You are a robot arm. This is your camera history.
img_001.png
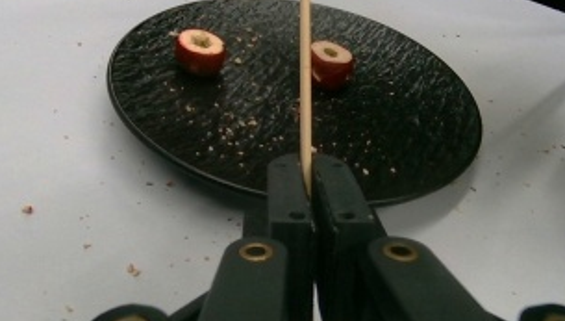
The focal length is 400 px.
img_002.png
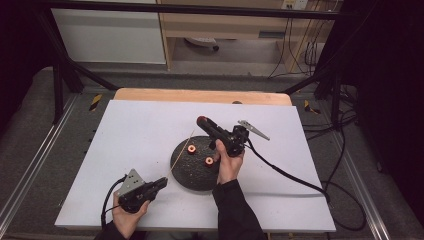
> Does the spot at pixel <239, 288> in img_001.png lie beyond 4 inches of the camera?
no
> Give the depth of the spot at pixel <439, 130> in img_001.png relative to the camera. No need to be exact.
Depth: 9 inches.
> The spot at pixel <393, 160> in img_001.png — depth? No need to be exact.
I'd say 8 inches.
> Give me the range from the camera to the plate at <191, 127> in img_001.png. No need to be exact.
Roughly 8 inches.
